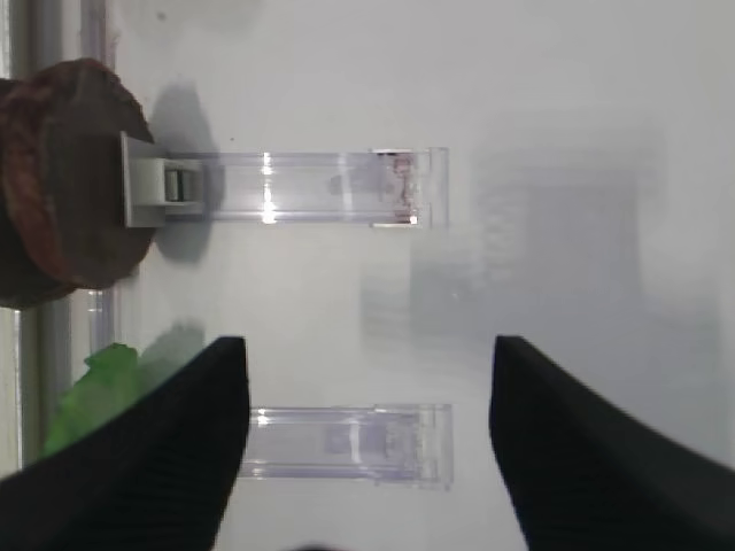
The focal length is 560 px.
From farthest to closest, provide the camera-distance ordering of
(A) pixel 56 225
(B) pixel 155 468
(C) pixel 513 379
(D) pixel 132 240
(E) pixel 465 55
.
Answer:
1. (E) pixel 465 55
2. (D) pixel 132 240
3. (A) pixel 56 225
4. (C) pixel 513 379
5. (B) pixel 155 468

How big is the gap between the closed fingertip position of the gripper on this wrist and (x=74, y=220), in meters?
0.14

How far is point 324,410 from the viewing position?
0.28 metres

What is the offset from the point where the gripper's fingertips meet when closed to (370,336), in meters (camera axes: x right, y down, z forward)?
(0.000, 0.014, 0.152)

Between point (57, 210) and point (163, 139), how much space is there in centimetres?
9.3

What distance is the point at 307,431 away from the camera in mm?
278

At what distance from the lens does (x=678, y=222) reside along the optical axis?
0.26 metres

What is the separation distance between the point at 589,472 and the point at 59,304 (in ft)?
0.91

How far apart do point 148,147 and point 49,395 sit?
0.14 metres

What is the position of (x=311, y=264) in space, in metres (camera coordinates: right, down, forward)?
(-0.029, 0.003, 0.274)

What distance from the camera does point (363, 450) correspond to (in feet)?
0.91

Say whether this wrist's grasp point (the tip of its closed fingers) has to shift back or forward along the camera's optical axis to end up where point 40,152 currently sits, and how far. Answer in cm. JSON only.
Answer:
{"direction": "forward", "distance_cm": 6.2}

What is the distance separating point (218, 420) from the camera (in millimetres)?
101

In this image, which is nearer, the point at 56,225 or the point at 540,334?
the point at 56,225

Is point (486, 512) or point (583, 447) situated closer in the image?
point (583, 447)

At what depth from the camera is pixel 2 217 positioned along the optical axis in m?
0.20

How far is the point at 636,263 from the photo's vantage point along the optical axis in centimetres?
26.5

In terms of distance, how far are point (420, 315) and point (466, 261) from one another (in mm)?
34

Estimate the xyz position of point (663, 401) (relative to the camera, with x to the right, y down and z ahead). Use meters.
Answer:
(0.138, 0.068, 0.267)

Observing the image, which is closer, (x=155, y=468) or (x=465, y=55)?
(x=155, y=468)

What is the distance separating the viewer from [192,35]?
0.898 ft

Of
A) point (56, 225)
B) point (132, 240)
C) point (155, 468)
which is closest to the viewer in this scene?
point (155, 468)

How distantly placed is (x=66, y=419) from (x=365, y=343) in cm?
13.0

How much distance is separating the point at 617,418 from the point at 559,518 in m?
0.02

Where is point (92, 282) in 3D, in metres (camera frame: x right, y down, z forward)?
(-0.106, 0.010, 0.215)

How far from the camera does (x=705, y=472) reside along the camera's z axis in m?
0.07

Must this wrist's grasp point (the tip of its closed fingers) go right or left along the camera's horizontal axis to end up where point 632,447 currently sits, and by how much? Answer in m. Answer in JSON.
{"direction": "right", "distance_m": 0.036}
